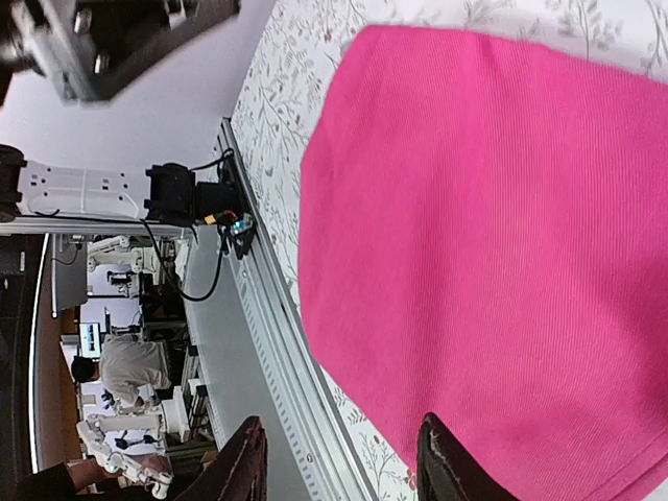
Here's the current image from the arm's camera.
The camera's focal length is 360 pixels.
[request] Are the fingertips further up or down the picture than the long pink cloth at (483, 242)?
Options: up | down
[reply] down
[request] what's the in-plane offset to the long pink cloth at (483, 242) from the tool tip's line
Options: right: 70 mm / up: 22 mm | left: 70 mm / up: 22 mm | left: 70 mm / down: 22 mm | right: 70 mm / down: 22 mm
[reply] right: 70 mm / up: 22 mm
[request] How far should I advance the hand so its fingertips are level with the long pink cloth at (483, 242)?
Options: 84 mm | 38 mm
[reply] 84 mm
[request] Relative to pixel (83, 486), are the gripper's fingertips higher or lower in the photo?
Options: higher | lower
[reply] higher
